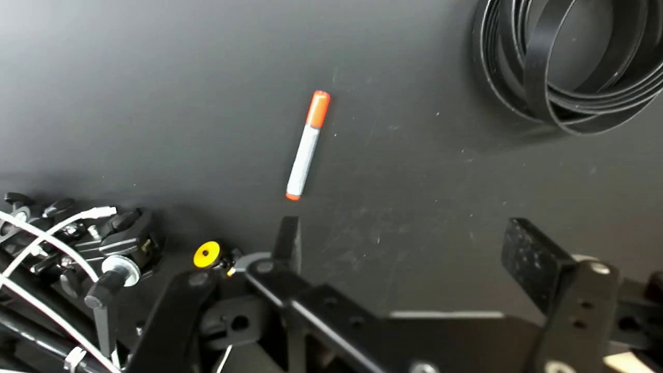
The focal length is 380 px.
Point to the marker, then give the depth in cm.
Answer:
(306, 145), 42.3 cm

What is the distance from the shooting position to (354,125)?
43.5cm

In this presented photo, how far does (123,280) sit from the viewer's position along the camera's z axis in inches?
13.77

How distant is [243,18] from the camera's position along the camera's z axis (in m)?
0.377

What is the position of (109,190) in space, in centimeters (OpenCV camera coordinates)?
(-25.8, 0.3, 43.7)

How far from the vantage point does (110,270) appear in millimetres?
348

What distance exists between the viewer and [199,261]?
1.444 feet

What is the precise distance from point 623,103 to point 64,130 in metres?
0.577

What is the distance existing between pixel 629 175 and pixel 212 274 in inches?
23.09

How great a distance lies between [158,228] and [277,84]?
0.687ft

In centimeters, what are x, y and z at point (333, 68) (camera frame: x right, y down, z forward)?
(0.0, -12.8, 40.6)

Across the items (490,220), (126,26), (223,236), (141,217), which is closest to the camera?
(126,26)

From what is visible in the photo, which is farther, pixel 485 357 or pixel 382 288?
pixel 382 288

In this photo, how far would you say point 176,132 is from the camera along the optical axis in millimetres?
417

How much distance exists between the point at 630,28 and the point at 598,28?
29 mm

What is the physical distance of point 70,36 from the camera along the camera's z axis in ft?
1.204

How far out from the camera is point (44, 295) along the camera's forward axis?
38.4cm
